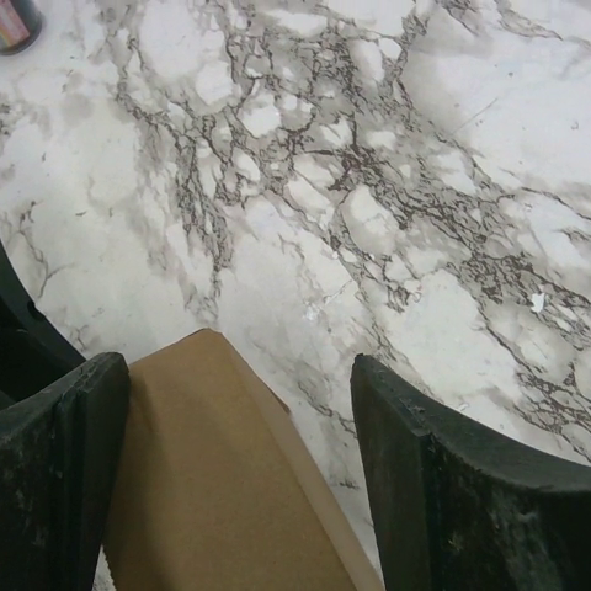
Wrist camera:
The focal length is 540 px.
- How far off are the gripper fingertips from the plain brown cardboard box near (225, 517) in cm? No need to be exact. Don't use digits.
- four centimetres
